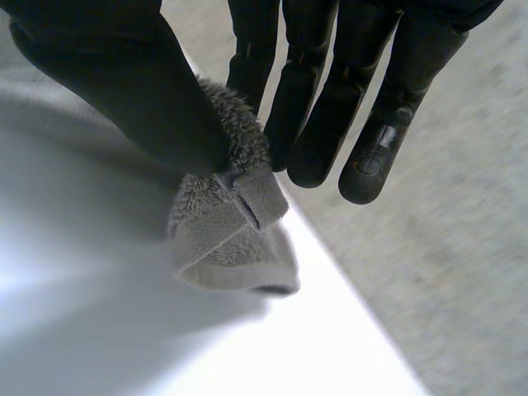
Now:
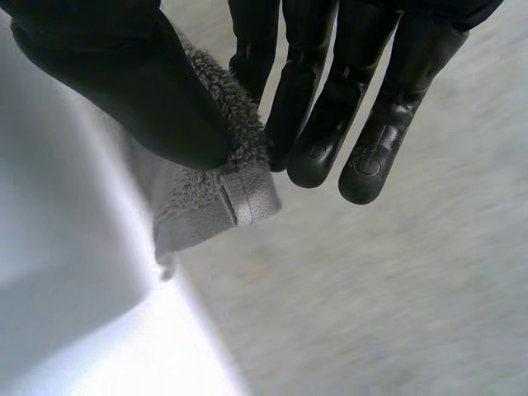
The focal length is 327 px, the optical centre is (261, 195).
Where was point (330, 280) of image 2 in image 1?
[524, 285]
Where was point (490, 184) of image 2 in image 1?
out of view
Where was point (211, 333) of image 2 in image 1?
[387, 347]
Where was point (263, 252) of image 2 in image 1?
[433, 259]
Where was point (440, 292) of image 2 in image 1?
out of view
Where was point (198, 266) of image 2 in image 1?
[361, 277]
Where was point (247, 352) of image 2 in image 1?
[427, 369]
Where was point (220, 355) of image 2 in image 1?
[401, 370]
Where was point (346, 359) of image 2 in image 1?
out of view
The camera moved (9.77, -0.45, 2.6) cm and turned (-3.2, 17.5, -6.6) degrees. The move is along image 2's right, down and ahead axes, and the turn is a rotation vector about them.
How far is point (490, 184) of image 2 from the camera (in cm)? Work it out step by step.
In image 1: out of view, so can't triangulate
Depth ≈ 52.6 cm
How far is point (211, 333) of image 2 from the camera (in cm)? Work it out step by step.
In image 1: (387, 347)
Lens distortion: small
Corrected for the turn = (387, 347) rotated by (3.2, -17.5, 6.6) degrees = (265, 324)
Disparity in x = 265 - 211 = 54 px
Pixels from centre = 265 - 261 = 4 px
Depth = (focal length * move right - pixels from centre * move ahead) / disparity = (327 * 9.77 - 4 * 2.6) / 54 = (3194.79 - 10.4) / 54 = 3184.39 / 54 = 59.0 cm
